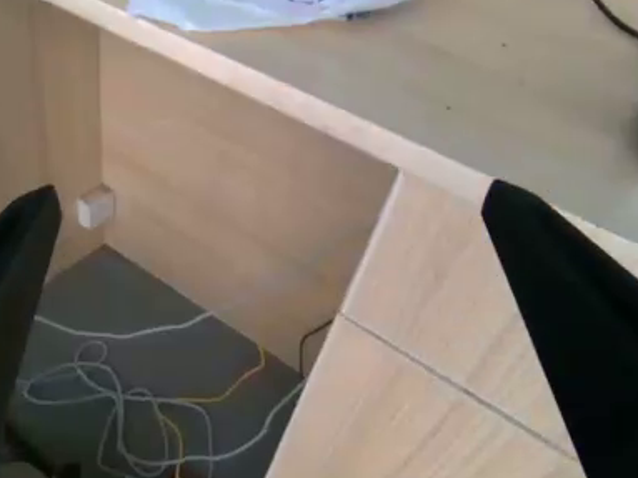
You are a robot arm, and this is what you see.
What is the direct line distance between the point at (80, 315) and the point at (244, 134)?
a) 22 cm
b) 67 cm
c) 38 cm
b) 67 cm
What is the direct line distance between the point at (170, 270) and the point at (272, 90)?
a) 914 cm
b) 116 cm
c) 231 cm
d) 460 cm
b) 116 cm
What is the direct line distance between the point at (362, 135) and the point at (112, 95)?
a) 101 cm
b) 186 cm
a) 101 cm
